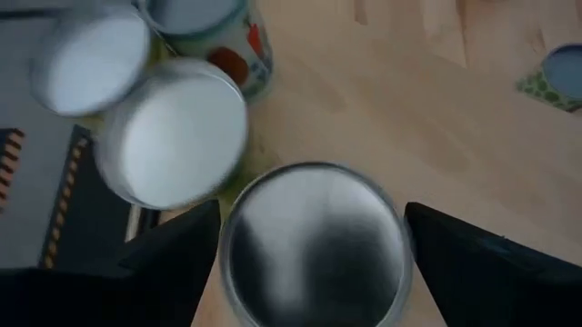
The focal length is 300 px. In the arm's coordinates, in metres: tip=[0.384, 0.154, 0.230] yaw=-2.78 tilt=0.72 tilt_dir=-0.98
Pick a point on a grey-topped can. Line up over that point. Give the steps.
Grey-topped can: pixel (550, 84)
Spot straight below the gripper: (320, 217)
Error right in the picture ≈ 0.220 m
Error up in the picture ≈ 0.160 m
Picture right, in the arm's axes = (cos(yaw), sin(yaw)) = (cos(-2.78), sin(-2.78)) = (-0.935, -0.354)
Picture up, in the arm's axes = (-sin(yaw), cos(yaw)) = (0.354, -0.935)
Move = error right × picture right + error up × picture up = 0.220 × (-0.935, -0.354) + 0.160 × (0.354, -0.935) = (-0.149, -0.227) m
Goal = tip + move = (0.384, 0.154) + (-0.149, -0.227) = (0.235, -0.073) m
Distance to move = √((-0.149)² + (-0.227)²) = 0.272 m
Already lined up (within 0.02 m)? 0.272 ≥ 0.02, so no
